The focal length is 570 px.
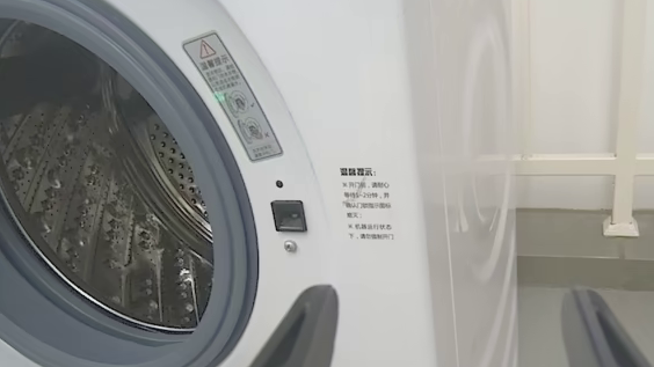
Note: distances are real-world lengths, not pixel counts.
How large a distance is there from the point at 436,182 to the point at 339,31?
10.3cm

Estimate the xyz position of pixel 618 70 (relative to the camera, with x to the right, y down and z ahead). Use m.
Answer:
(0.566, -0.229, 1.078)

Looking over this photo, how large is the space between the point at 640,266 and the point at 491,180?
2.325 feet

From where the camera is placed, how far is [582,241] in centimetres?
112.9

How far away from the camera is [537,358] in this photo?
2.950 feet

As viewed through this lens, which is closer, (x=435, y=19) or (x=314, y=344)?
(x=314, y=344)

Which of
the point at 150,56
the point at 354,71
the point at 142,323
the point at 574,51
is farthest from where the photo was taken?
the point at 574,51

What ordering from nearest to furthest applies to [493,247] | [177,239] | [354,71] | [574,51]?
[354,71] < [493,247] < [177,239] < [574,51]

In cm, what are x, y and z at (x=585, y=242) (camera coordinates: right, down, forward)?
(53.3, 11.7, 112.7)

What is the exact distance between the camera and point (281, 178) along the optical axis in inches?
15.19

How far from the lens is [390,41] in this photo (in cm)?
30.8

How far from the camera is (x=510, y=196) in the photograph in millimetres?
660

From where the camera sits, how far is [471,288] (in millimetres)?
446

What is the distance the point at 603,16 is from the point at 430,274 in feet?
3.080

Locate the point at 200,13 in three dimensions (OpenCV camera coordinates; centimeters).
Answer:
(-7.3, -9.9, 37.0)

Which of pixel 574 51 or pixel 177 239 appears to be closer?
pixel 177 239

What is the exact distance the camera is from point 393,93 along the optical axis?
0.316 m

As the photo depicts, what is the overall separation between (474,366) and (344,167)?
0.234 m

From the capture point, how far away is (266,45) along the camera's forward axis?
1.110 ft

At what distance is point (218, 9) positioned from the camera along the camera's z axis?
36.0cm

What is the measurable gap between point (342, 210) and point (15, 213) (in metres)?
0.415

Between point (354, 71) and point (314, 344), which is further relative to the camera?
point (354, 71)
